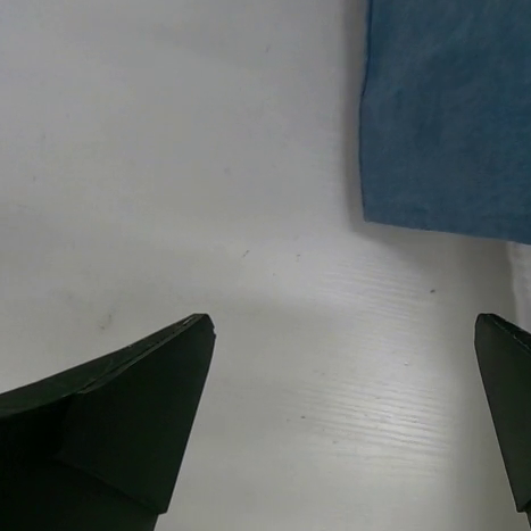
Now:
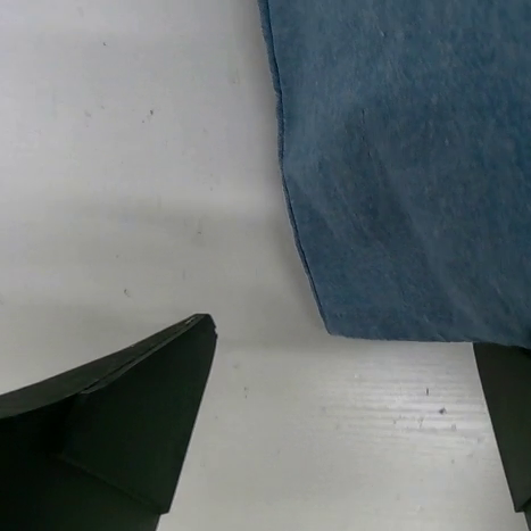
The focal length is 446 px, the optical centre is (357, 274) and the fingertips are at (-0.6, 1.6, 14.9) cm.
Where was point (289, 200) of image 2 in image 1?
[361, 124]
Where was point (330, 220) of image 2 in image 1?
[387, 135]
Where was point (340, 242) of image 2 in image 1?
[388, 153]
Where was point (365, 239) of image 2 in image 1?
[408, 149]
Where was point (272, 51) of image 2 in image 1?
[368, 23]
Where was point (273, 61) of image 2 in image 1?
[368, 34]
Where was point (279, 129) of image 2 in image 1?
[364, 78]
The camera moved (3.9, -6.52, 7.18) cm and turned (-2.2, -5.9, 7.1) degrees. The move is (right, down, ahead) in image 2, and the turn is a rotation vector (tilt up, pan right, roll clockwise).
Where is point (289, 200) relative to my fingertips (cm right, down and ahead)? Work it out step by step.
Same point in image 1: (361, 124)
Lens distortion: small
With the camera's turn undone = (361, 124) rotated by (2.2, 5.9, -7.1) degrees = (387, 102)
Shift in x = 387 - 289 = 98 px
Pixels from centre = 387 - 357 = 30 px
Depth = (focal length · move right - pixels from centre · move ahead) / shift = (446 · 3.9 - 30 · 7.18) / 98 = (1739.4 - 215.4) / 98 = 1524 / 98 = 15.6 cm
Right of the camera = (x - centre x) · depth / focal length = (289 - 357) · 15.6 / 446 = -2.4 cm
Down from the camera = (y - centre y) · depth / focal length = (200 - 274) · 15.6 / 446 = -2.6 cm
From the fingertips = (right, down, depth) - fingertips = (-2.4, -2.6, 15.6) - (-0.6, 1.6, 14.9) = (-1.8, -4.2, 0.7) cm
Is that point where the fingertips would close? no
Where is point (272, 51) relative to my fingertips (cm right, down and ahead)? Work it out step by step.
Same point in image 1: (368, 23)
Lens distortion: small
With the camera's turn undone = (368, 23) rotated by (2.2, 5.9, -7.1) degrees = (382, -3)
Shift in x = 382 - 272 = 110 px
Pixels from centre = 382 - 357 = 25 px
Depth = (focal length · move right - pixels from centre · move ahead) / shift = (446 · 3.9 - 25 · 7.18) / 110 = (1739.4 - 179.5) / 110 = 1559.9 / 110 = 14.2 cm
Right of the camera = (x - centre x) · depth / focal length = (272 - 357) · 14.2 / 446 = -2.7 cm
Down from the camera = (y - centre y) · depth / focal length = (51 - 274) · 14.2 / 446 = -7.1 cm
From the fingertips = (right, down, depth) - fingertips = (-2.7, -7.1, 14.2) - (-0.6, 1.6, 14.9) = (-2.1, -8.7, -0.7) cm
Is that point where the fingertips would close? no
